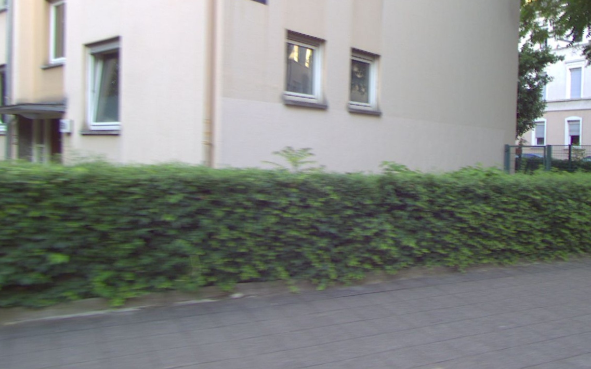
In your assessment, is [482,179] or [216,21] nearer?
[482,179]

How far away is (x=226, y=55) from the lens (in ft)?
22.2

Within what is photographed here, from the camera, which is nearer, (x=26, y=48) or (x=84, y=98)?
(x=84, y=98)

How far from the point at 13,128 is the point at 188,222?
8759 millimetres

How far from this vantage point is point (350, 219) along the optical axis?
5422 millimetres

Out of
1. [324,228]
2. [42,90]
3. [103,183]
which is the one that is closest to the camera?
[103,183]

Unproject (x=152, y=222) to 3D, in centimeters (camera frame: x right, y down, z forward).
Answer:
(-129, 33, 472)

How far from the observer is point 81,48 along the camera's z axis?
367 inches

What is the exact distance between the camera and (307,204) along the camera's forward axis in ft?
16.9

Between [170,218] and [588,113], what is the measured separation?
35.6 m

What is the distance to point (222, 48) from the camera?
22.1ft

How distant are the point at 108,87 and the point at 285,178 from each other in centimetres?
653

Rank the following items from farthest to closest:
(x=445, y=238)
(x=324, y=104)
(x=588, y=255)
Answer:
(x=324, y=104) → (x=588, y=255) → (x=445, y=238)

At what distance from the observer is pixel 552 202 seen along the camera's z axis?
6588 mm

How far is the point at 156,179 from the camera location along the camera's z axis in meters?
4.55

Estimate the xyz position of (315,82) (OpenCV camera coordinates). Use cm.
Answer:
(33, -162, 834)

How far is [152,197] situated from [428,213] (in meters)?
3.14

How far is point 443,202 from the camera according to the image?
600 centimetres

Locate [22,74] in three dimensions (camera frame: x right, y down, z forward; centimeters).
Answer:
(-608, -237, 1152)

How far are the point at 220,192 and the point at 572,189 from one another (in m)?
4.83

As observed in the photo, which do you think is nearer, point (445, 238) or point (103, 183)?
point (103, 183)

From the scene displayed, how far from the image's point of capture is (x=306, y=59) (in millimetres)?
8458

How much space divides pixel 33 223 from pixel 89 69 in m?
5.98
